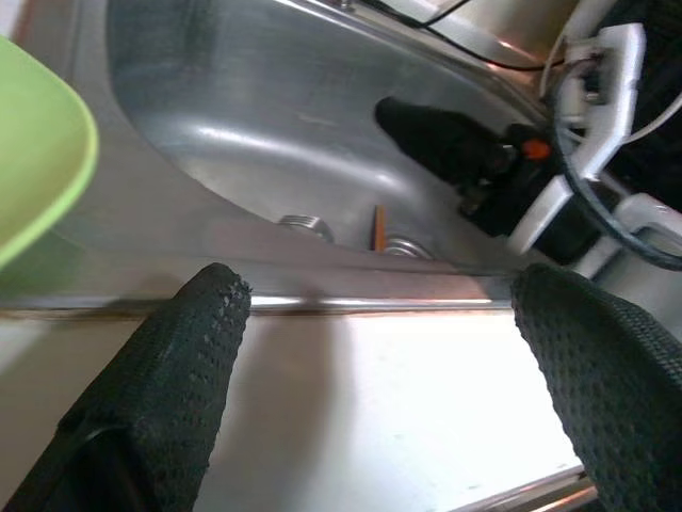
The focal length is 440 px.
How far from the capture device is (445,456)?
0.152 metres

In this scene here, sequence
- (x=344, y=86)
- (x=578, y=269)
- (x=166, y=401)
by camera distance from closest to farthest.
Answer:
(x=166, y=401), (x=578, y=269), (x=344, y=86)

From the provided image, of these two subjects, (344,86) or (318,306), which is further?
(344,86)

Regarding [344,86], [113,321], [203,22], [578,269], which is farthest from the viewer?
[344,86]

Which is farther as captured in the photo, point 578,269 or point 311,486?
point 578,269

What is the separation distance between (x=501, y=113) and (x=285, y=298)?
48.1 centimetres

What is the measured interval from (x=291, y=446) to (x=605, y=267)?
0.180 meters

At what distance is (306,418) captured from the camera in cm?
13.6

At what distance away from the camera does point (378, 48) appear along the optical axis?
19.32 inches

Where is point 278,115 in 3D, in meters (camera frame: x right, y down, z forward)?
(-0.076, -0.168, 0.507)

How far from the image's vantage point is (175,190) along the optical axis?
17.0cm

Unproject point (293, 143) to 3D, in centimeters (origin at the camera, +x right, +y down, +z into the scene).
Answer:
(-6.2, -14.4, 53.9)

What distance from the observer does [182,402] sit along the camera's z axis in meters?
0.066

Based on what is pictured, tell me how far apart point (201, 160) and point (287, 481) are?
404 mm

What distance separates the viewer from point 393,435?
14.7 cm

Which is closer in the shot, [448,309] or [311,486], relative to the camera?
[311,486]

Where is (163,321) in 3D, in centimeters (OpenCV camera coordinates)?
(-3.0, 1.0, 7.2)

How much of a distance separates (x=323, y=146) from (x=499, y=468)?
467 mm

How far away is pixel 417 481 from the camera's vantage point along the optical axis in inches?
5.56

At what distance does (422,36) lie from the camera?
565 millimetres

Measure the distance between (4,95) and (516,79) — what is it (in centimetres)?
64.4

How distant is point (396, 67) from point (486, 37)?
21.3 centimetres

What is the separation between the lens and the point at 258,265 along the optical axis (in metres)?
0.164
